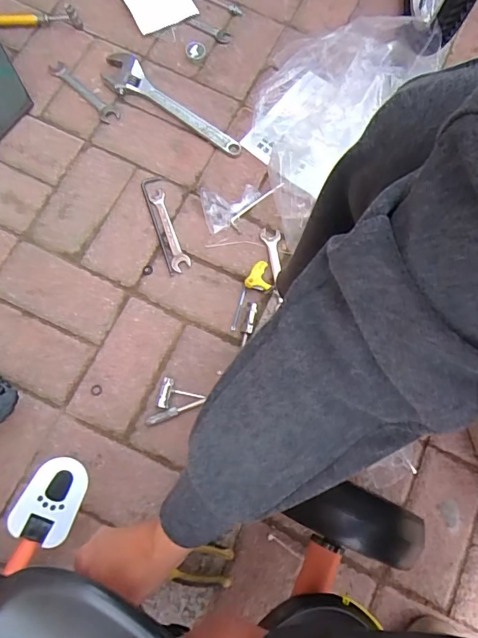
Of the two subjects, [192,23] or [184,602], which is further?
[192,23]

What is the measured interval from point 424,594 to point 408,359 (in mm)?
545

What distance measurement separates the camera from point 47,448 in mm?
597

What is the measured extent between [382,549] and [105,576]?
0.271 meters

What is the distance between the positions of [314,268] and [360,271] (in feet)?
0.168

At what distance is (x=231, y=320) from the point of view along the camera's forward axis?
2.207ft

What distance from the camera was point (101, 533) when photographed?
15.13 inches

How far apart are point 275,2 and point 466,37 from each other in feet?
1.164

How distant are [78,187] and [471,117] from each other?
64.2 centimetres

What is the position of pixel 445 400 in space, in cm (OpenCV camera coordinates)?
(10.5, 4.1, 21.9)

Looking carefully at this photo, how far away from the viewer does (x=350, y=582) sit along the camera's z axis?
0.585 meters

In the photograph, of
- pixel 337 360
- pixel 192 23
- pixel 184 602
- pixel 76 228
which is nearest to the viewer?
pixel 337 360

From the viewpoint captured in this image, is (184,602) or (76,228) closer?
(184,602)

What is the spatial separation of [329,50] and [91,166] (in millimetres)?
428

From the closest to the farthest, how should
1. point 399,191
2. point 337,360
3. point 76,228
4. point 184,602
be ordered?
point 399,191
point 337,360
point 184,602
point 76,228

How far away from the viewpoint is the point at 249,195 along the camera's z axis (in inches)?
27.31

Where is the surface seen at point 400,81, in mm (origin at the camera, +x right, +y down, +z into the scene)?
(224, -329, 598)

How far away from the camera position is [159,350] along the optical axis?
0.649m

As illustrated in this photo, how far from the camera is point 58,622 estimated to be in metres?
0.272

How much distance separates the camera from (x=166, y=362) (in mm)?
646

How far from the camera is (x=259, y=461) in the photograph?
289mm

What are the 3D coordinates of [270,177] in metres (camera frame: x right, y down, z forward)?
(0.053, -0.234, 0.716)

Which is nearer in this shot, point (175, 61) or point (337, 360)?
point (337, 360)
